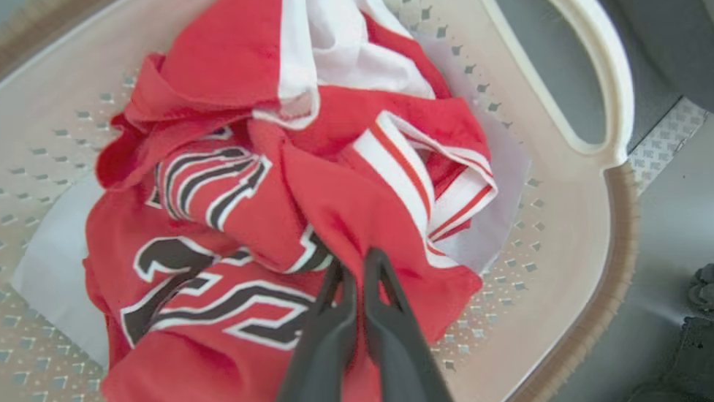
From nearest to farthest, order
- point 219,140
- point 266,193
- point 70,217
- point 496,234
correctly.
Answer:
point 266,193 < point 219,140 < point 70,217 < point 496,234

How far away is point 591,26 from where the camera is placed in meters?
0.134

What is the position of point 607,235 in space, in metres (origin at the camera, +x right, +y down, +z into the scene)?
(0.119, 0.016, 0.167)

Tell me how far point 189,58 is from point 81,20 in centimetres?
3.8

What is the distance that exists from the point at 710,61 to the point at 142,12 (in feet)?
1.218

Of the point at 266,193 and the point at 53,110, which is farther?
the point at 53,110

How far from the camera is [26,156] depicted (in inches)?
5.73

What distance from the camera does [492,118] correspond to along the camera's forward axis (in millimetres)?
202

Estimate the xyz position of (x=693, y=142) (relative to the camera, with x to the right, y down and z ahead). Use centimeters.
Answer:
(32.7, -5.7, 34.3)

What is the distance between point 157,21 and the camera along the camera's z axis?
0.149 metres

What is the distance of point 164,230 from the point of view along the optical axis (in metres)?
0.137

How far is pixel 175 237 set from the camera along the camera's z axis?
0.429 ft

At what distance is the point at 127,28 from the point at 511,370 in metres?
0.223

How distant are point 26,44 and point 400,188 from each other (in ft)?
0.457

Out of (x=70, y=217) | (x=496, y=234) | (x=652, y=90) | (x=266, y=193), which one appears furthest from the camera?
(x=652, y=90)

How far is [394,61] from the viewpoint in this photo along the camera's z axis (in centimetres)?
17.6

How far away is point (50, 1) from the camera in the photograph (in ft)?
0.375

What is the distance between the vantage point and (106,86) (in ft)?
0.503

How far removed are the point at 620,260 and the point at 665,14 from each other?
230 millimetres

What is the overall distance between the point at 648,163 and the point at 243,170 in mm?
367

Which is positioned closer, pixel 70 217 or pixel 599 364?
pixel 70 217

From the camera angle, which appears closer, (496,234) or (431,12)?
(431,12)

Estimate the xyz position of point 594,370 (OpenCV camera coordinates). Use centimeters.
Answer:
(23.2, 16.5, 33.2)
